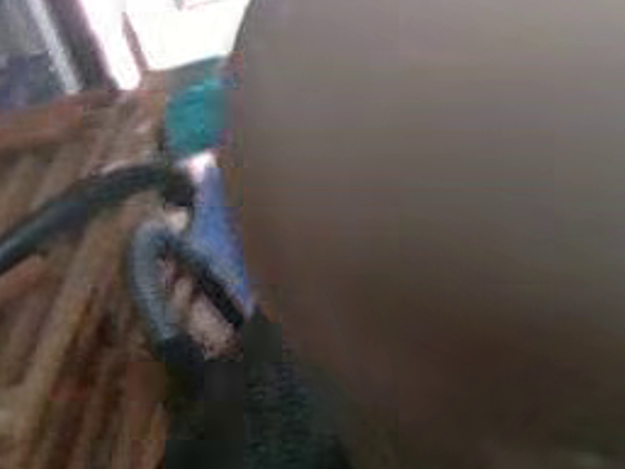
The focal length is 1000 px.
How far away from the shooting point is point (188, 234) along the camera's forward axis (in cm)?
97.5

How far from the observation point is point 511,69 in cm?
5.2

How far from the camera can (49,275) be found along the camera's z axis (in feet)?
2.862

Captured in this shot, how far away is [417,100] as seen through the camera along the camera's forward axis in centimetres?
5.4

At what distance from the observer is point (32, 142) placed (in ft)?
3.544

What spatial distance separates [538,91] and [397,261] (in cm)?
1.3

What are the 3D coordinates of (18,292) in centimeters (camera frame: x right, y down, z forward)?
(-24.0, 4.7, 85.4)

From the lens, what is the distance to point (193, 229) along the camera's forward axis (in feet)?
3.246

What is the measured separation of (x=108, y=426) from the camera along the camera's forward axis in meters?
0.946

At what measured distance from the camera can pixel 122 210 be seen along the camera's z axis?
970mm

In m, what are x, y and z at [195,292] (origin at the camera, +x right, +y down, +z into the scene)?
(-0.109, 0.054, 0.971)

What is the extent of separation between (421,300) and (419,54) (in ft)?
0.047

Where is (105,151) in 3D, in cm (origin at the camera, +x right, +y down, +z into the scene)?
(-21.2, -8.7, 105.7)

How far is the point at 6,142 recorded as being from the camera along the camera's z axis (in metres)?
1.090
